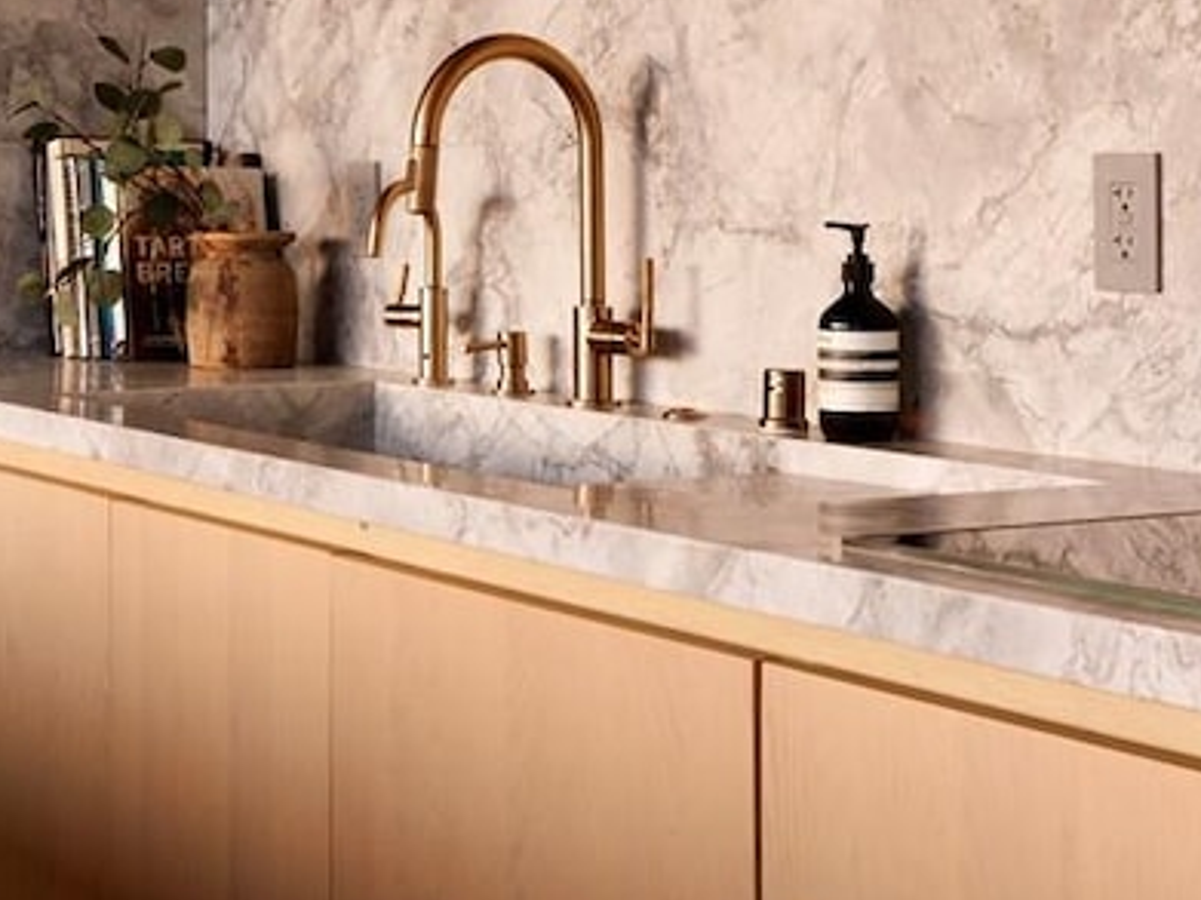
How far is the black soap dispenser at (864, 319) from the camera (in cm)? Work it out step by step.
Edges: (858, 223), (858, 443)
Physical size ~ 19.0 cm
Size in the image = 443 - 223 = 220 px
Focal length ~ 2790 px
Distance from the camera = focal length * physical size / size in the image = 2790 * 19.0 / 220 = 241.0 cm
